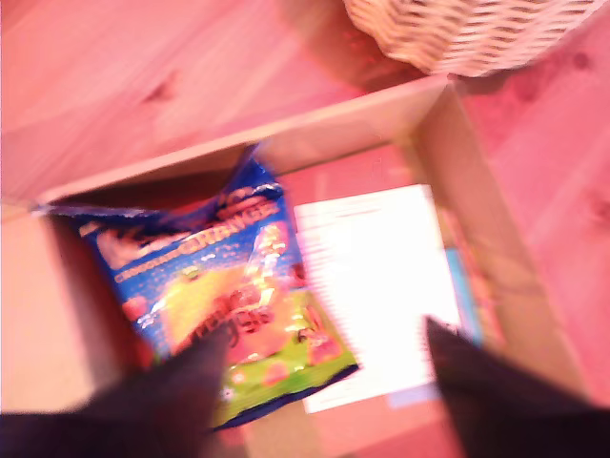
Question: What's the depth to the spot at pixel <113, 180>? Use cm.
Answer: 19.8 centimetres

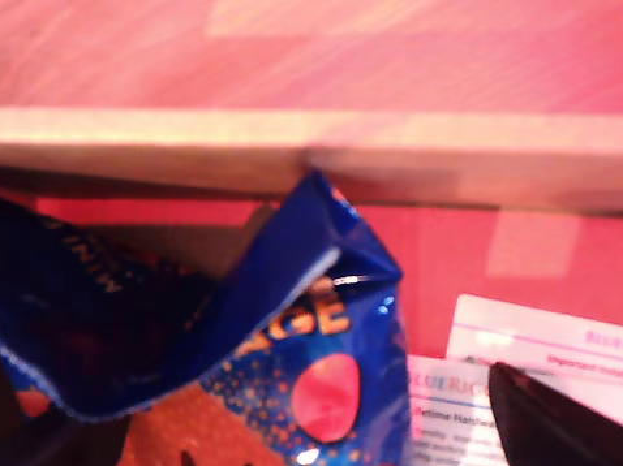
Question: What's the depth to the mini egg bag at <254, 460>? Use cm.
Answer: 10.9 centimetres

